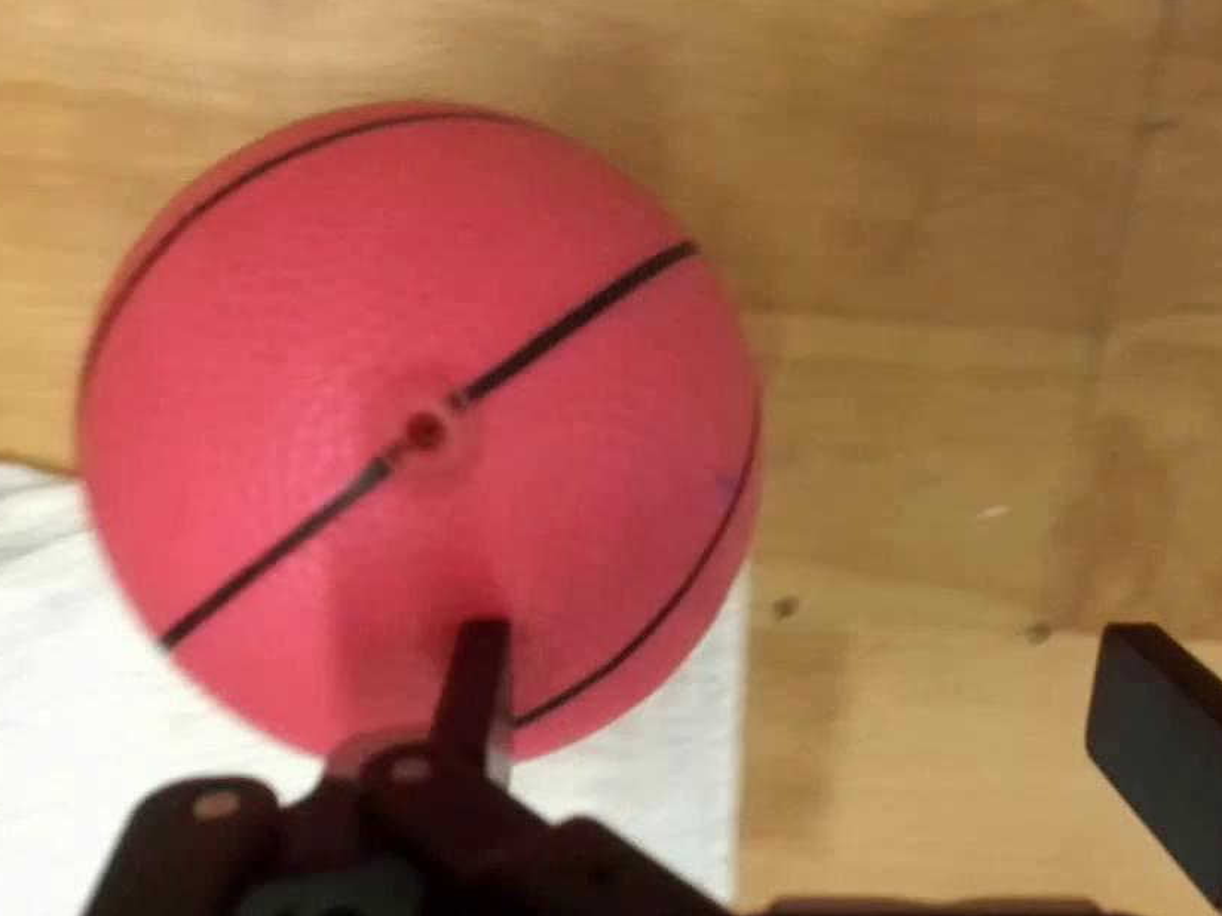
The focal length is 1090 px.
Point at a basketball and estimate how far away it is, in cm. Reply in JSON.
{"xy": [422, 406], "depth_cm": 14.5}
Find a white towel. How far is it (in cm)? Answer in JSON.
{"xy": [58, 722], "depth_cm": 27.9}
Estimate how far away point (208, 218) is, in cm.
14.9
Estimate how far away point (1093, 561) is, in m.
0.27
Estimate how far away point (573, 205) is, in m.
0.15
